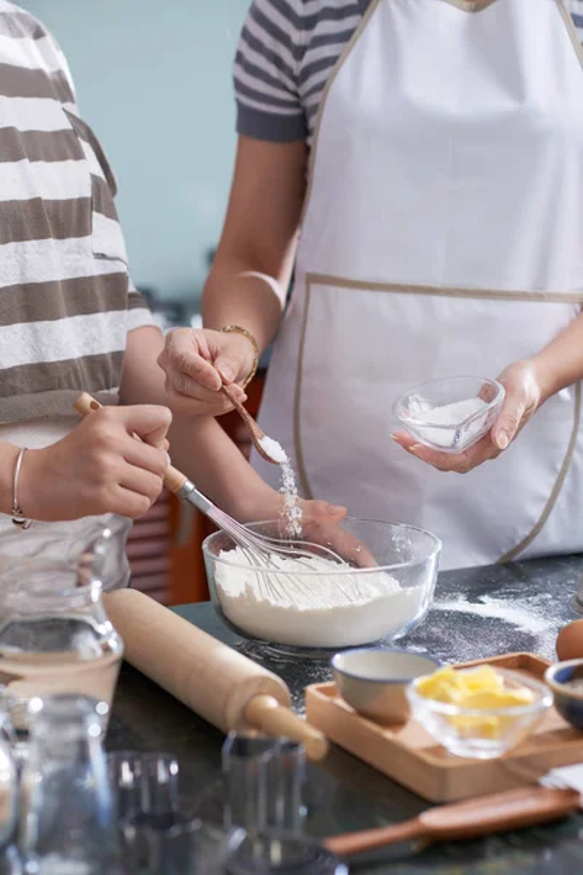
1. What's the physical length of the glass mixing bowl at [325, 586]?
Roughly 0.20 m at its longest.
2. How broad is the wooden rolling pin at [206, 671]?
It's about 0.06 m across.
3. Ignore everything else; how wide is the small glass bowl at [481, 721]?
Just about 0.09 m.
